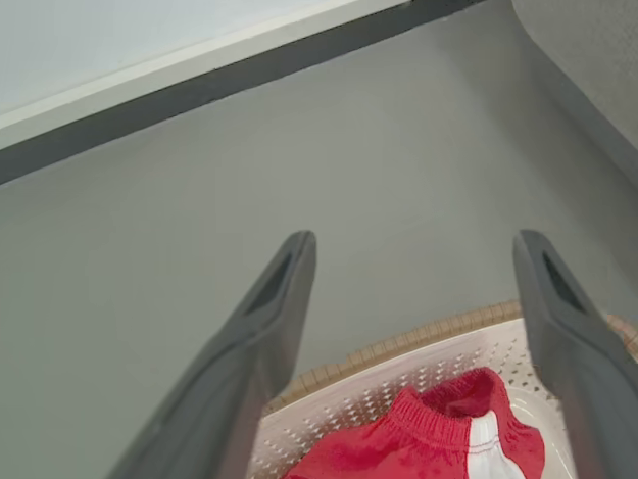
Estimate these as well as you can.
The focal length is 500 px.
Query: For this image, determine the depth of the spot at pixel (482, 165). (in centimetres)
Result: 47.9
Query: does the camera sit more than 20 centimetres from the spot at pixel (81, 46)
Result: Yes.
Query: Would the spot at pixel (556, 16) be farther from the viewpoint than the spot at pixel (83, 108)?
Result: No.
